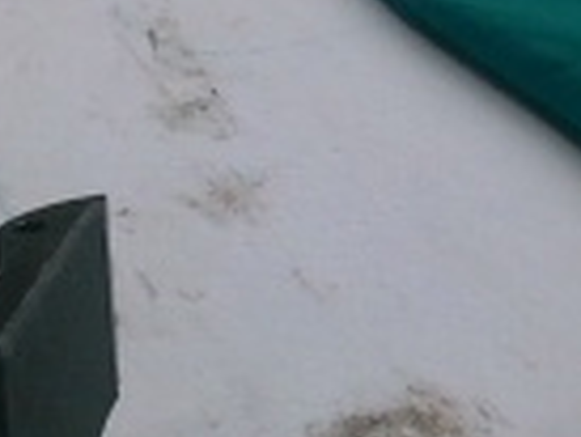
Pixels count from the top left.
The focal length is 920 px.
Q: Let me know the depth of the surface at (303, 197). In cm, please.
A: 20.6cm
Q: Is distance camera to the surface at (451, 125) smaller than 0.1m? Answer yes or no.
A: no
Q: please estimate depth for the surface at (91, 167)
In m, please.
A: 0.213m
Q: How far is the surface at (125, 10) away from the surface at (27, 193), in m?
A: 0.088m
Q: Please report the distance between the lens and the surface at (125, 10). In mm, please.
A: 273mm
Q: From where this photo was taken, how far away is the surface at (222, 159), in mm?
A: 217mm
